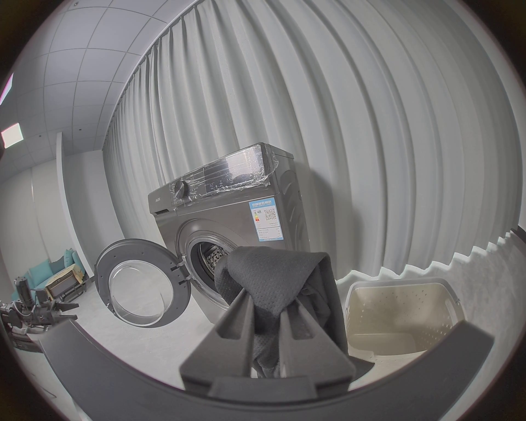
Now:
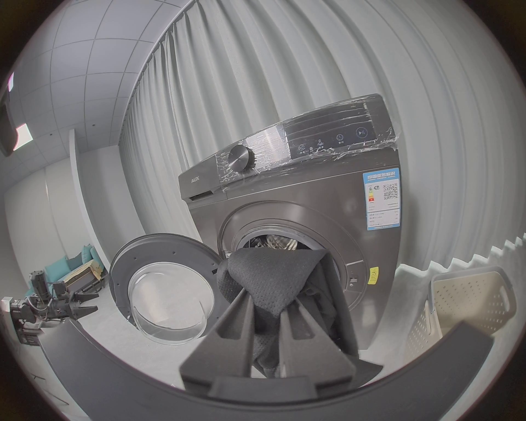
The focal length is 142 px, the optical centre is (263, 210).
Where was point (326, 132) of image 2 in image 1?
[225, 175]
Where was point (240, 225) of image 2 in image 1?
[187, 234]
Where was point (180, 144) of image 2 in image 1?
[157, 158]
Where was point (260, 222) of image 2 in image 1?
[198, 232]
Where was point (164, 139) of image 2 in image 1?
[144, 151]
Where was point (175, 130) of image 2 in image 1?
[154, 145]
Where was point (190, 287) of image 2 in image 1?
[154, 281]
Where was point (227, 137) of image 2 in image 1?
[197, 155]
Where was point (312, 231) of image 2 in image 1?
[229, 240]
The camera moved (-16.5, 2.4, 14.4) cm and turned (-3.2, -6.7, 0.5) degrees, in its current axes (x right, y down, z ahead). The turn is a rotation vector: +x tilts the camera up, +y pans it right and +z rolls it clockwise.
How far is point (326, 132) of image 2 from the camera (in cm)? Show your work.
In image 1: (225, 175)
Lens distortion: too large to triangulate
Depth ≈ 21.3 cm
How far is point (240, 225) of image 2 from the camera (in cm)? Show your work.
In image 1: (187, 234)
Lens distortion: too large to triangulate
Depth ≈ 39.8 cm
